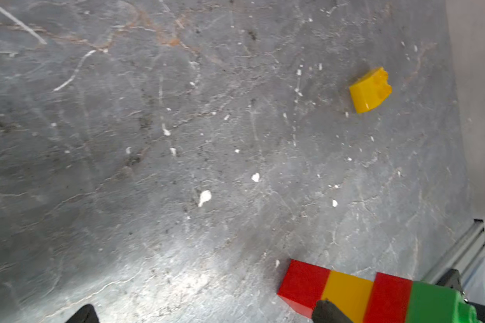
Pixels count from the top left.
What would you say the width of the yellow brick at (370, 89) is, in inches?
1.9

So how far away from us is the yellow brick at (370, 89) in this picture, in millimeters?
289

